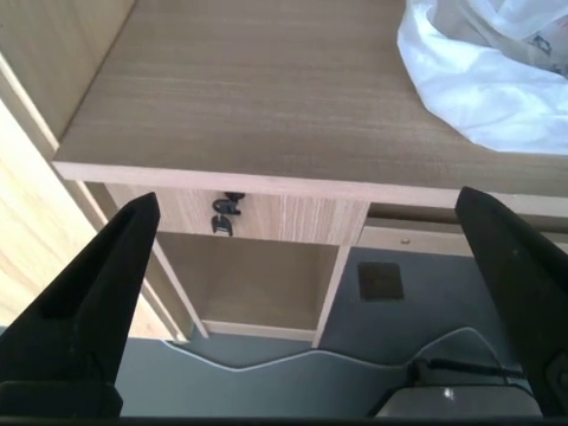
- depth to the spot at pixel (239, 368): 95.5cm
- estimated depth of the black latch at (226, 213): 41.8cm
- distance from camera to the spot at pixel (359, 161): 38.4cm
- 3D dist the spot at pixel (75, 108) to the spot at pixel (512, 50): 51.3cm
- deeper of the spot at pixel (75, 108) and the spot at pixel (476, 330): The spot at pixel (476, 330)
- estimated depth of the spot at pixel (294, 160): 38.2cm
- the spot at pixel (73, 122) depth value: 40.2cm
